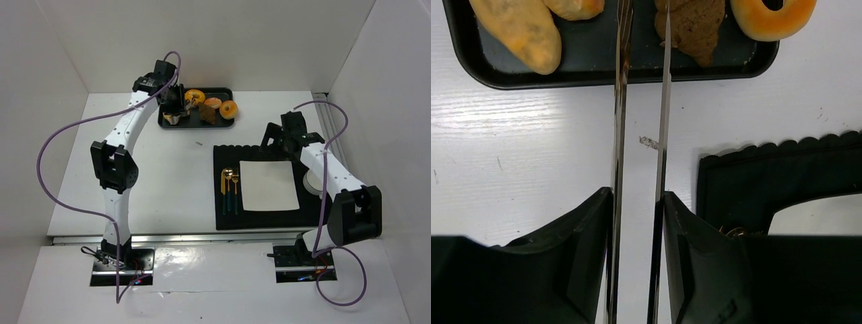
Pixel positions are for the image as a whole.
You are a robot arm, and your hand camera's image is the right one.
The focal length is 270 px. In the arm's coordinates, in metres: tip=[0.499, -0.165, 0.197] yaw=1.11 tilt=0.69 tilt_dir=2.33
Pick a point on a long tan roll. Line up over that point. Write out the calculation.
Long tan roll: at (519, 30)
Where the gripper would land: (601, 144)
Offset right in the image: about -0.073 m
Offset up in the image: about 0.111 m
Image right, in the arm's axes = (cos(yaw), sin(yaw)) = (cos(1.11), sin(1.11)) = (0.445, 0.896)
Image up, in the arm's axes = (-sin(yaw), cos(yaw)) = (-0.896, 0.445)
Move = offset right * image right + offset up * image up = -0.073 * (0.445, 0.896) + 0.111 * (-0.896, 0.445) = (-0.132, -0.016) m
Goal = tip + move = (0.499, -0.165) + (-0.132, -0.016) = (0.367, -0.181) m
Length of the move = sqrt((-0.132)^2 + (-0.016)^2) = 0.133 m
Lined up to begin with (within 0.02 m)? 0.133 >= 0.02, so no
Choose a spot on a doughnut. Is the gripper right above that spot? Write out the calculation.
Doughnut: at (774, 13)
Where the gripper would land: (601, 144)
Offset right in the image: about 0.175 m
Offset up in the image: about 0.139 m
Image right, in the arm's axes = (cos(yaw), sin(yaw)) = (cos(1.11), sin(1.11)) = (0.445, 0.896)
Image up, in the arm's axes = (-sin(yaw), cos(yaw)) = (-0.896, 0.445)
Move = offset right * image right + offset up * image up = 0.175 * (0.445, 0.896) + 0.139 * (-0.896, 0.445) = (-0.047, 0.219) m
Goal = tip + move = (0.499, -0.165) + (-0.047, 0.219) = (0.452, 0.054) m
Length of the move = sqrt((-0.047)^2 + 0.219^2) = 0.224 m
Lined up (within 0.02 m)? 0.224 >= 0.02, so no
